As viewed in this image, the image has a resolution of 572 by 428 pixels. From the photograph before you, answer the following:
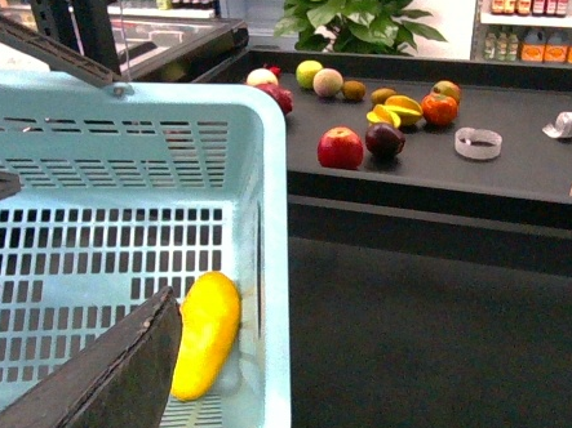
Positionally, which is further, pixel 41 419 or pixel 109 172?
pixel 109 172

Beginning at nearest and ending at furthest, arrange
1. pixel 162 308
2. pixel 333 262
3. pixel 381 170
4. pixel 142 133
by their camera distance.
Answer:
1. pixel 162 308
2. pixel 142 133
3. pixel 333 262
4. pixel 381 170

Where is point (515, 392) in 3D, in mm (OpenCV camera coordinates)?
(268, 209, 586)

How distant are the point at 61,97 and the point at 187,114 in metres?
0.091

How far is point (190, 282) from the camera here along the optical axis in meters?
0.559

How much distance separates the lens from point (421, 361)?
0.633 m

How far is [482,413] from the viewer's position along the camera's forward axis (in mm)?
570

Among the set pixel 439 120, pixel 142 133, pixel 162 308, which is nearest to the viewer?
pixel 162 308

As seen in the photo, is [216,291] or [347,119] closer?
[216,291]

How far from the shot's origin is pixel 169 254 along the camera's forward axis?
56.6 centimetres

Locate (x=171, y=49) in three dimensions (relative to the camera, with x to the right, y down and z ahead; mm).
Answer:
(-307, -443, 1389)

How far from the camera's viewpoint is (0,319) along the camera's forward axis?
65 millimetres

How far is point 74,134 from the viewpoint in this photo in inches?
17.58

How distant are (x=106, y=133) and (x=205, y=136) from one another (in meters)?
0.082

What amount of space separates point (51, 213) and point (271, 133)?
29.6 centimetres

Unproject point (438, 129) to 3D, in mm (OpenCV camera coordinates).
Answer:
(358, -199, 1174)

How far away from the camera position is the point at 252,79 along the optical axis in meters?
1.348

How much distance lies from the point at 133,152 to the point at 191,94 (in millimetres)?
106

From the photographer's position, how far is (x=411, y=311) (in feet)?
2.303

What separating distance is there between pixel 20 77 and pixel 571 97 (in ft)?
4.353

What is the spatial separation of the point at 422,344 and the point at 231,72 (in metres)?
1.053

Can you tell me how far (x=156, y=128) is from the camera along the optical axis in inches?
17.27

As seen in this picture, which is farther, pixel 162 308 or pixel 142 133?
pixel 142 133
